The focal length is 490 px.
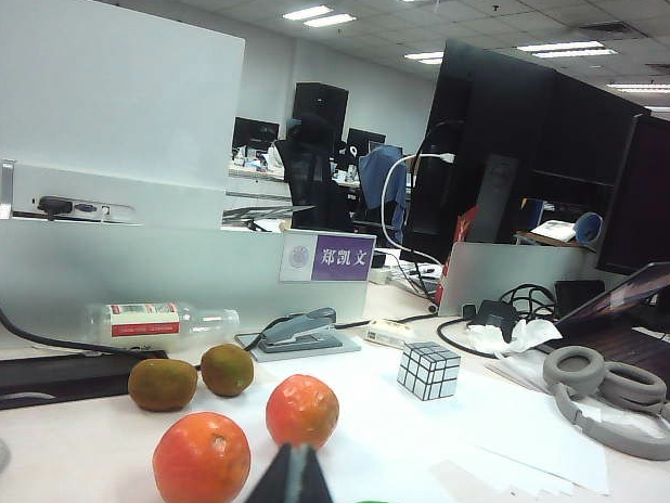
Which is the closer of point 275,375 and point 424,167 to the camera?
point 275,375

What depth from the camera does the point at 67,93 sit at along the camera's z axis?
2.402ft

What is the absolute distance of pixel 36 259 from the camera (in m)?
0.617

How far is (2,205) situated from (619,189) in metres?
1.237

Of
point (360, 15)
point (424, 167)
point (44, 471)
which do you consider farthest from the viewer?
point (360, 15)

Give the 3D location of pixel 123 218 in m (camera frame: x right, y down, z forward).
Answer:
(-0.335, -0.052, 0.791)

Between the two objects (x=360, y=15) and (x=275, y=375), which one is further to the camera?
(x=360, y=15)

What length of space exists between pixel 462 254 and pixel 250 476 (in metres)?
0.698

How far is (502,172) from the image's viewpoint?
3.753 ft

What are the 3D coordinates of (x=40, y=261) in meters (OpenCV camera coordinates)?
(-0.364, 0.013, 0.620)

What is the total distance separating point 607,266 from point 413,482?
94.4 cm

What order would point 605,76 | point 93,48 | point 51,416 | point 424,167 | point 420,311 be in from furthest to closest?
point 605,76, point 424,167, point 420,311, point 93,48, point 51,416

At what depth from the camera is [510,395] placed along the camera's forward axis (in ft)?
2.334

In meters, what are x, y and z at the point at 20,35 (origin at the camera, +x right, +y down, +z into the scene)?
(-0.435, -0.299, 0.692)

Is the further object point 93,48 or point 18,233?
point 93,48

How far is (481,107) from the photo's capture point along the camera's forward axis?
3.604 feet

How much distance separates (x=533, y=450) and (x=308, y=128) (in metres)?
2.164

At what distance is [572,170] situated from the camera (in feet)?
4.215

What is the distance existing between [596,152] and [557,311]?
49.1 centimetres

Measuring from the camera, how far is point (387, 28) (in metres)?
5.968

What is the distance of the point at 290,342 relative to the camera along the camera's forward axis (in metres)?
0.736

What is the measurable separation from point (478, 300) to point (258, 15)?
5944 mm

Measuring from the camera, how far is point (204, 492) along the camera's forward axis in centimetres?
37.8
